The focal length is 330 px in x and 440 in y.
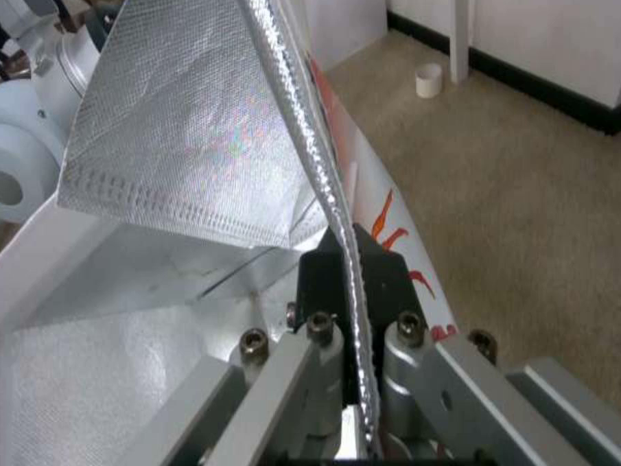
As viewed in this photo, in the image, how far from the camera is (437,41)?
1.197 m

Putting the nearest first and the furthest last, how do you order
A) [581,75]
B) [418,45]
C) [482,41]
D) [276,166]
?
1. [276,166]
2. [581,75]
3. [482,41]
4. [418,45]

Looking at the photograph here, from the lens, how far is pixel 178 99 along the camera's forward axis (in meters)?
0.134

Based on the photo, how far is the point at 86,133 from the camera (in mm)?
121

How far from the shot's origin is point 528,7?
845mm

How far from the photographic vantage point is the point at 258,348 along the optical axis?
90mm

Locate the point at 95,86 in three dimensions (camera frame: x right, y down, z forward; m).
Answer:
(-0.076, -0.039, 0.118)

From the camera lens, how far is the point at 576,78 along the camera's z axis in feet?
2.641

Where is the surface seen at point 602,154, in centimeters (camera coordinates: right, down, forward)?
(68.6, -13.8, 75.7)

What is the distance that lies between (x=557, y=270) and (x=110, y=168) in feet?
2.488

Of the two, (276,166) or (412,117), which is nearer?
(276,166)

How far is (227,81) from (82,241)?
0.261 ft

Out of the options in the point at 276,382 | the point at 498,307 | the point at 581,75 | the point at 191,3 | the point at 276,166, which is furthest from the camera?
the point at 581,75

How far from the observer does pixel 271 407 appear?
6.8 cm

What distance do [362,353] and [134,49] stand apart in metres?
0.111

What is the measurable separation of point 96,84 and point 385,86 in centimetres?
116.5

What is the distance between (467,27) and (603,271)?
2.144ft

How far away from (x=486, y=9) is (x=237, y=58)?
108.6 cm

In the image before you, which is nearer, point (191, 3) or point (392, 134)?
point (191, 3)

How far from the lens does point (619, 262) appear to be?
23.99 inches

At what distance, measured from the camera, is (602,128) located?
79.0 centimetres

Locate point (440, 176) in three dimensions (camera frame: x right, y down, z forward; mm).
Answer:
(343, -110, 865)
